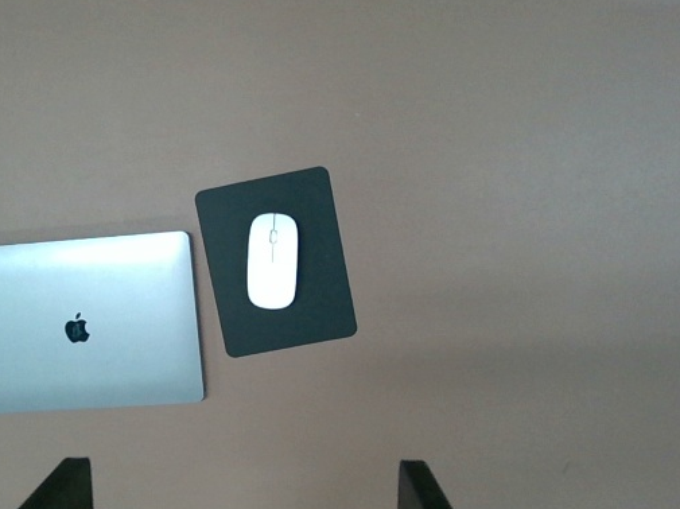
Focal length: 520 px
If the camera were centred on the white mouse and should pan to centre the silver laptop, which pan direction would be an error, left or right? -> right
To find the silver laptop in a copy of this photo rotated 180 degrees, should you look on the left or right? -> right
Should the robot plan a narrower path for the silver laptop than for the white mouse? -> no
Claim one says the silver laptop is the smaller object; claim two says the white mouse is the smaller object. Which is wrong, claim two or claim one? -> claim one
